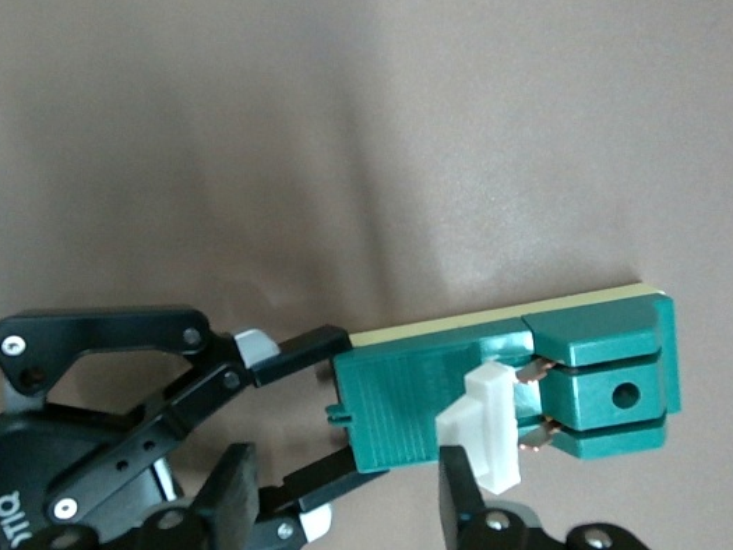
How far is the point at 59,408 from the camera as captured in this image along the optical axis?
0.553 feet

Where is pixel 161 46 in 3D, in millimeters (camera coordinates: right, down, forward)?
(-74, -82, 196)

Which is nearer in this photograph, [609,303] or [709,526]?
[609,303]

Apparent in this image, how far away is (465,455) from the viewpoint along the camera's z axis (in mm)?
146

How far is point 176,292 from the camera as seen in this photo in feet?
0.692

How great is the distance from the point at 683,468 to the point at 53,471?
23.3cm

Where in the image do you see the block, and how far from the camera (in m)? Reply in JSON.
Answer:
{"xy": [408, 399], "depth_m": 0.186}

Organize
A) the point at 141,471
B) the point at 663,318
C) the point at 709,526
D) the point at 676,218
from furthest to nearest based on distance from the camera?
1. the point at 709,526
2. the point at 676,218
3. the point at 663,318
4. the point at 141,471

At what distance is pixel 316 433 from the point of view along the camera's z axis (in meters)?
0.219

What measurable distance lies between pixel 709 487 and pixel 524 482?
0.079m

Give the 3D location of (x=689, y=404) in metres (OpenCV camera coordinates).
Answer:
(0.131, 0.053, 0.215)

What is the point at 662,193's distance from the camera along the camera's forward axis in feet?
0.661

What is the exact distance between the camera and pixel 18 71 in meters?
0.199

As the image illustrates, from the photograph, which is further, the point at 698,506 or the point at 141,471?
the point at 698,506

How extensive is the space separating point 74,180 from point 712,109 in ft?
0.785

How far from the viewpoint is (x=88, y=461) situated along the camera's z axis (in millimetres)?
157

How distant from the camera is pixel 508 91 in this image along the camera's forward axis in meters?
0.197

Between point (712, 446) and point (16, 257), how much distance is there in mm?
290
